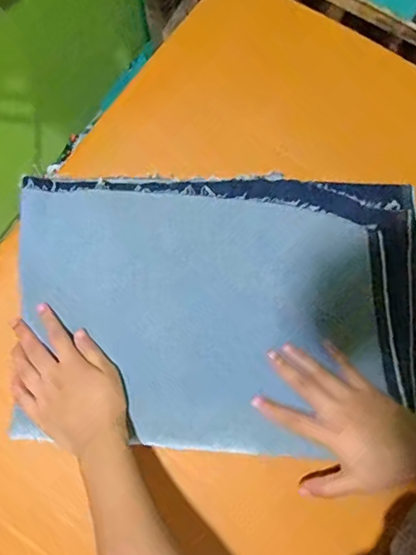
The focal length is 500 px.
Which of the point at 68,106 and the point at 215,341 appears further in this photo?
the point at 68,106

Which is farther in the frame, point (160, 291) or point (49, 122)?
point (49, 122)

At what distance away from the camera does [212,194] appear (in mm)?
514

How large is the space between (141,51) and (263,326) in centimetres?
89.7

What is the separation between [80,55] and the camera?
1.043 metres

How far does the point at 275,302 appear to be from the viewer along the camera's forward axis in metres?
0.515

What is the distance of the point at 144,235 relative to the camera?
51.8cm

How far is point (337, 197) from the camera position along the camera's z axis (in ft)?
1.735

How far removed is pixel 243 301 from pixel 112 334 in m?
0.137

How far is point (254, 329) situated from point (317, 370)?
7.4 cm

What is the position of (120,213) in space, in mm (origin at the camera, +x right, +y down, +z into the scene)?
(-90, -66, 515)

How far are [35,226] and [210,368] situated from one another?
22.8 centimetres

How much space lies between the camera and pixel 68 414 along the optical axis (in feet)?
1.487

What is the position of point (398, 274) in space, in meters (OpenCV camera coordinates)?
(0.195, -0.003, 0.521)

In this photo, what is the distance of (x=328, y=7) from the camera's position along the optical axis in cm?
76.8

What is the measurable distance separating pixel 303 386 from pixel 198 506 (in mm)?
155

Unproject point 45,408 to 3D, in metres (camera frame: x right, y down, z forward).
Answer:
(-0.150, 0.120, 0.464)

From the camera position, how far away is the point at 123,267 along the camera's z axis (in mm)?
516

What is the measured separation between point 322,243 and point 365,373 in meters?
0.134

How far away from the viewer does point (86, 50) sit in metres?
1.041
